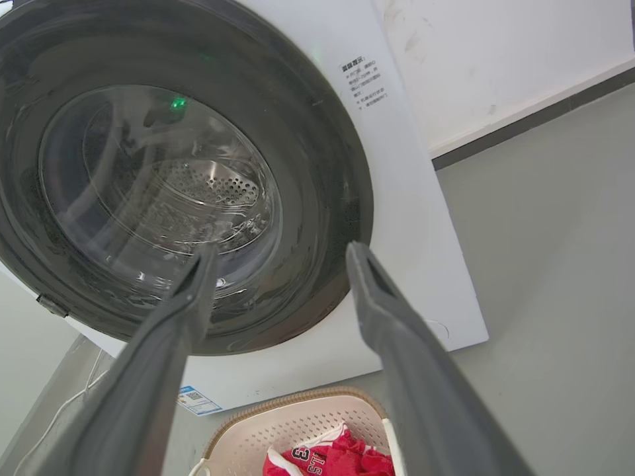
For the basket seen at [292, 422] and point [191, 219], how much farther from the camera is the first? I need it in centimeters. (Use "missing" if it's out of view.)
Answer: It's 8.3 cm farther away.
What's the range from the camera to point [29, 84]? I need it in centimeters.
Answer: 27.4 cm or so.
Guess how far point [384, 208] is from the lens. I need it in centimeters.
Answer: The depth is 40.2 cm.
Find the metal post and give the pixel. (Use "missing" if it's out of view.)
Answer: missing
